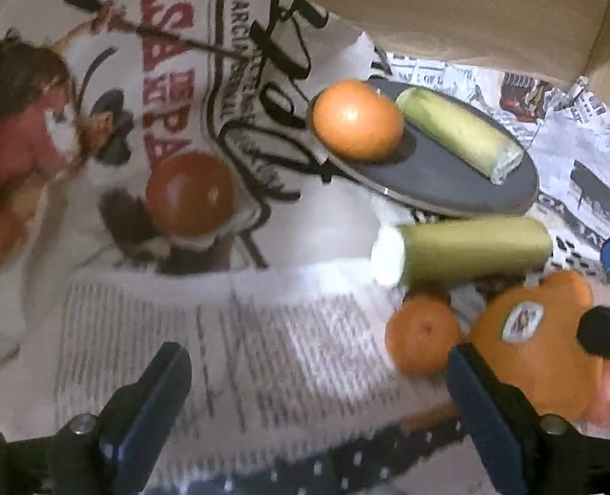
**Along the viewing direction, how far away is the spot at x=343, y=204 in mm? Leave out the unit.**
237

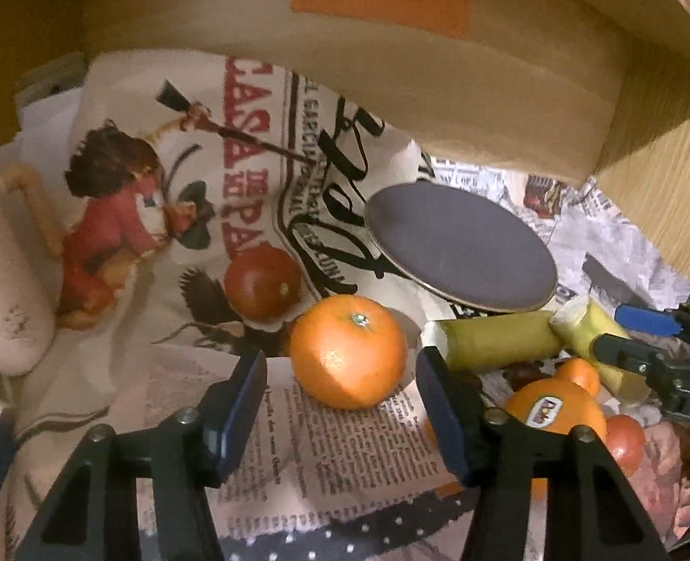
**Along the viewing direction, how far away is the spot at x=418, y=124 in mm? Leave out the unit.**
359

